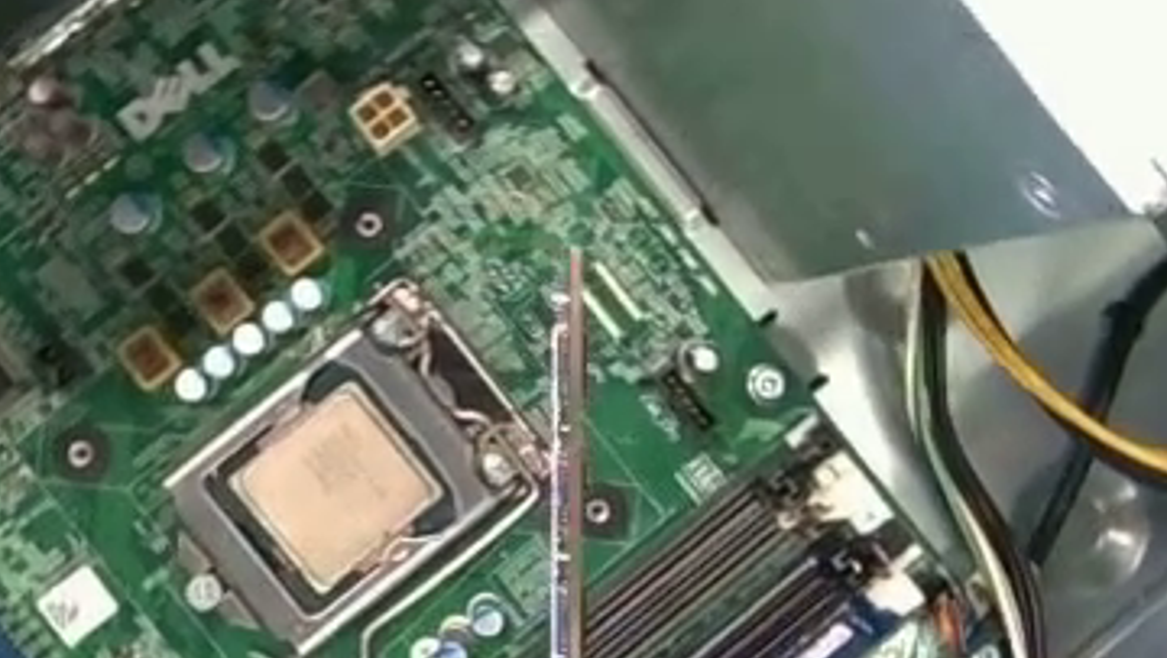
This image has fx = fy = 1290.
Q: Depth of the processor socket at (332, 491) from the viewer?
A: 0.256 m
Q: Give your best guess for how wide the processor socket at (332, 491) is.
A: 0.068 m
